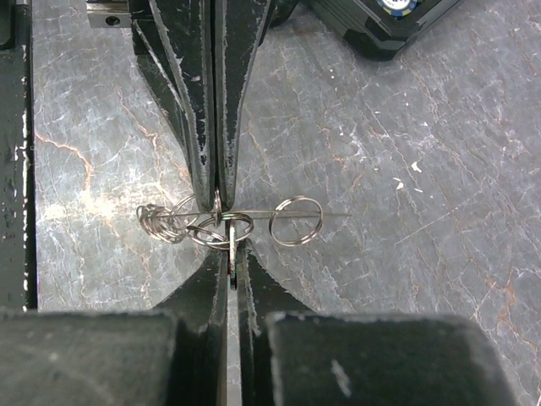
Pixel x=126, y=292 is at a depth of 29.7 centimeters.
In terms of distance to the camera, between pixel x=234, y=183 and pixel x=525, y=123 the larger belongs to pixel x=525, y=123.
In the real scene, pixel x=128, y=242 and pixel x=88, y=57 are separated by 18.8 centimeters, point to point.
